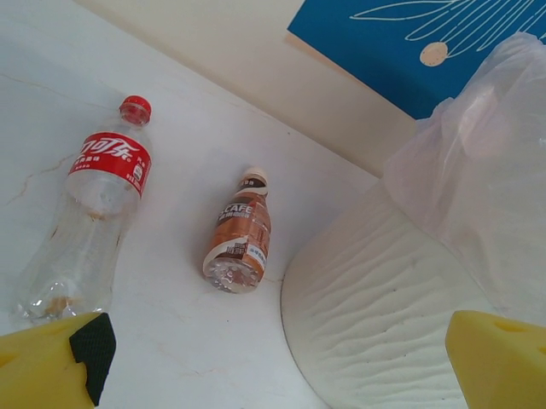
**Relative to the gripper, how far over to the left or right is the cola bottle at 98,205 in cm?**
left 15.2 cm

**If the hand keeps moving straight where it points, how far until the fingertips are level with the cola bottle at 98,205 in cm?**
18.5 cm

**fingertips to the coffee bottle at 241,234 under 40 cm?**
yes

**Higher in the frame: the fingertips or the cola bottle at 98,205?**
the cola bottle at 98,205

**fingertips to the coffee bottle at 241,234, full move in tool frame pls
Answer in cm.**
left 3.4 cm / down 9.3 cm / forward 20.7 cm

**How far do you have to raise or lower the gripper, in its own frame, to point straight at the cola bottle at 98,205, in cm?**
down 5.2 cm

